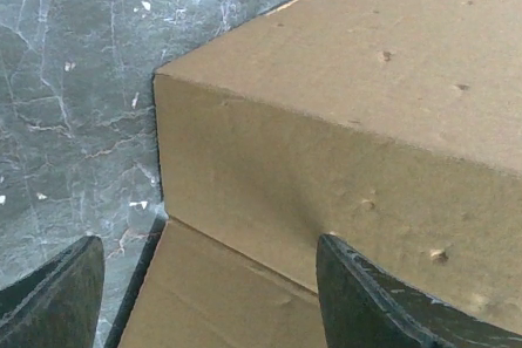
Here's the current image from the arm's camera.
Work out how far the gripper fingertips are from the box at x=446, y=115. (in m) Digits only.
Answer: 0.075
